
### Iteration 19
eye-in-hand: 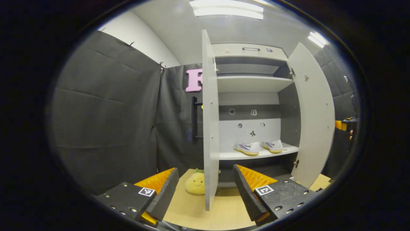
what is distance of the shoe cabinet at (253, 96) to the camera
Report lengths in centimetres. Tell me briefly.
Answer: Looks like 73.4 centimetres.
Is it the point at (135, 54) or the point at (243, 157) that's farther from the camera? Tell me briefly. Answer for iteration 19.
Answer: Probably the point at (135, 54).

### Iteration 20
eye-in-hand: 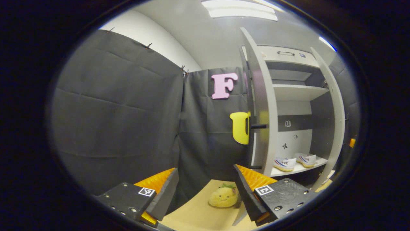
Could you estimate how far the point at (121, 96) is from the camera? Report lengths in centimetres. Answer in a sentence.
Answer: The camera is 51.6 centimetres from the point at (121, 96).
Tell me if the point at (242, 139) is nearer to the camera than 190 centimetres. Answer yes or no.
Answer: Yes.
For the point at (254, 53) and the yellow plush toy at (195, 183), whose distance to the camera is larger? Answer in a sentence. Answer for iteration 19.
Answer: The more distant is the yellow plush toy at (195, 183).
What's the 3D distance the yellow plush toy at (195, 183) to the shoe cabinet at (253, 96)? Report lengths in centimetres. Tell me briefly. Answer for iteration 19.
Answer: Just about 85.7 centimetres.

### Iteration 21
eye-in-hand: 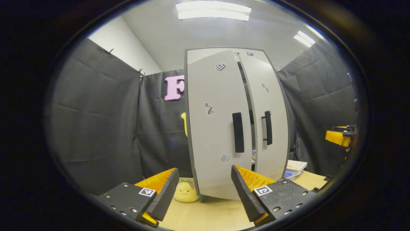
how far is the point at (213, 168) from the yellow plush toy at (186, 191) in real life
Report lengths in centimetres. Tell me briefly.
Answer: Approximately 38.3 centimetres.
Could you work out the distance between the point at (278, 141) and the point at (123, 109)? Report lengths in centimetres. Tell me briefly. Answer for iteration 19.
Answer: Looks like 110.7 centimetres.

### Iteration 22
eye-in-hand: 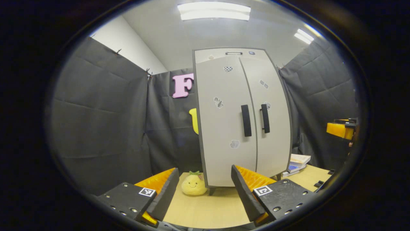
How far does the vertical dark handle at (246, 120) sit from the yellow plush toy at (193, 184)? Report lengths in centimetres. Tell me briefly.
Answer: Roughly 62.5 centimetres.
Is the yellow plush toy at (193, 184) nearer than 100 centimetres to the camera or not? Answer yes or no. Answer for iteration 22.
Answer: Yes.
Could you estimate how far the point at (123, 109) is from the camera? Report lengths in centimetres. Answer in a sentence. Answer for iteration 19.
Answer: I'd say 67.5 centimetres.
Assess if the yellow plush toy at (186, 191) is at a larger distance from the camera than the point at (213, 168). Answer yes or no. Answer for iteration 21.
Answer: Yes.
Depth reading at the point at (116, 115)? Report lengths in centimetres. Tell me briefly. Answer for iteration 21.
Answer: Close to 69.4 centimetres.
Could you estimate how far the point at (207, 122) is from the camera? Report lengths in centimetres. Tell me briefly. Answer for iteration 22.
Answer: About 53.6 centimetres from the camera.
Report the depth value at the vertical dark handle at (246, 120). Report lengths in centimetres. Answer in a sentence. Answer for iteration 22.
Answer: It's roughly 48.4 centimetres from the lens.
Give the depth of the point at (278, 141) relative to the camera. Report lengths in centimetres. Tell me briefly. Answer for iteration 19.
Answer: Depth: 41.2 centimetres.
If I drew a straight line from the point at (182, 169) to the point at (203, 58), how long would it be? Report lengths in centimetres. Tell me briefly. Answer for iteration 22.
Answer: 124.6 centimetres
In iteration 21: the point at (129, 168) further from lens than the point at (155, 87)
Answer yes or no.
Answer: No.
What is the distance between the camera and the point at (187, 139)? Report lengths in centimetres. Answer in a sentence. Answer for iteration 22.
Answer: It's roughly 108.3 centimetres from the lens.
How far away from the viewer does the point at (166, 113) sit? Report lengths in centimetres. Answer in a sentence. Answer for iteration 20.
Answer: It's roughly 92.3 centimetres from the lens.
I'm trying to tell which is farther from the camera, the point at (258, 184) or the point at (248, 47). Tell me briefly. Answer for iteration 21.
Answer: The point at (248, 47).
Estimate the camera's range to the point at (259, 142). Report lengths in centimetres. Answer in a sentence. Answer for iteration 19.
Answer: The point at (259, 142) sits about 69.4 centimetres away.
